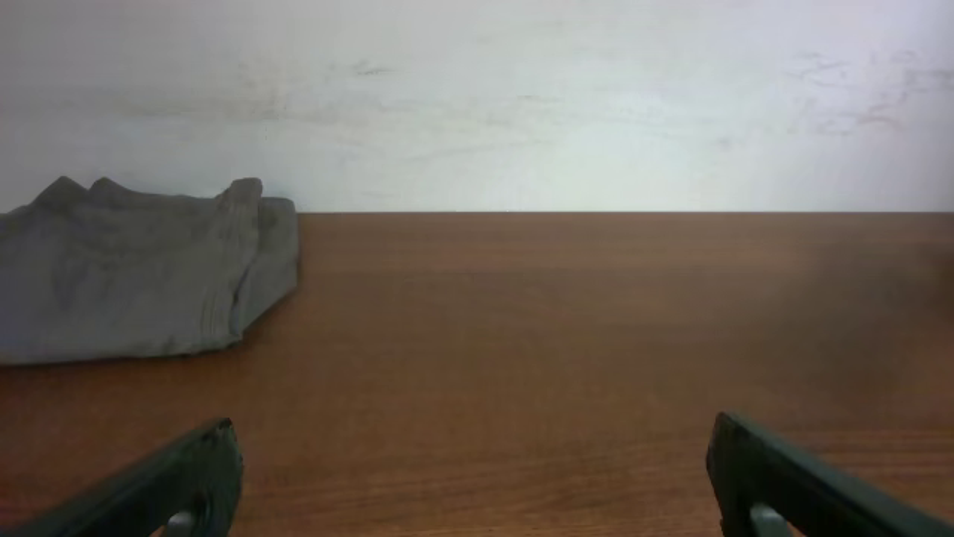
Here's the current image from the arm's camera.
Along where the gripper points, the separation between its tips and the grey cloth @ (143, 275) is 300mm.
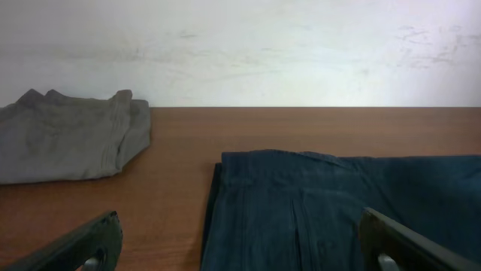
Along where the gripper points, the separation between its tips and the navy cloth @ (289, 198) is 205mm.
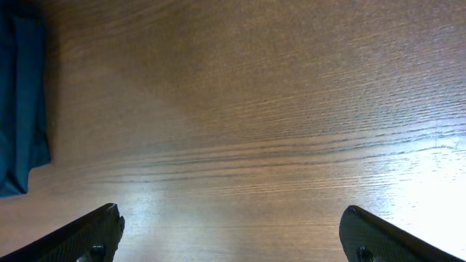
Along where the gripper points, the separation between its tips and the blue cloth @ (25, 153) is 181mm.
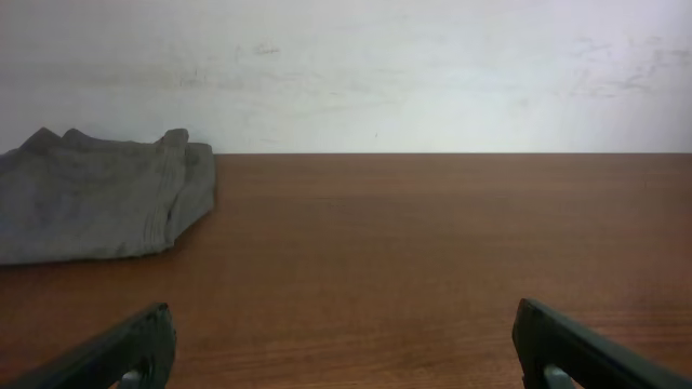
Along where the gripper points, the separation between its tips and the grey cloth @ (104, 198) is 301mm.
